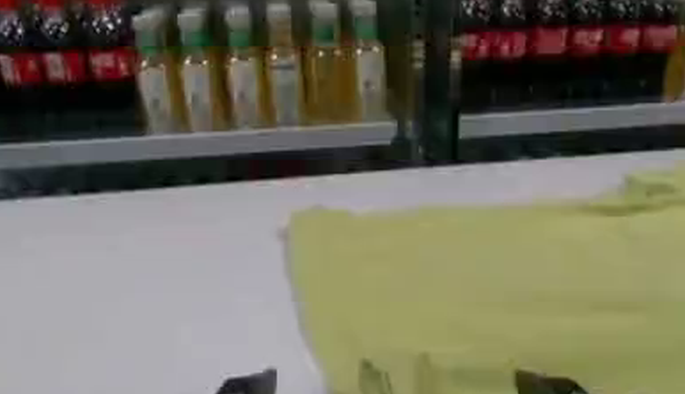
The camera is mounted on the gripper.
(1) Between the surface at <190, 373> and the surface at <2, 293>, which is further from where the shot was taken?
Solution: The surface at <2, 293> is the farther one.
(2) Need depth of the surface at <245, 352> from the camera. Report lengths in mm.
Solution: Roughly 283 mm from the viewpoint.
(3) Is the surface at <591, 267> more than 600 mm from where the picture was taken?
Solution: No
(4) How far away does the surface at <336, 153> sit from the point where this was shot? Report lengths in mm.
Solution: About 1195 mm.
(5) How far away from the viewer does the surface at <263, 309> sit? Report lengths in mm.
Solution: Roughly 321 mm.
(6) camera to the surface at <173, 149> distance pls
Report lengths in mm.
Solution: About 997 mm from the camera.
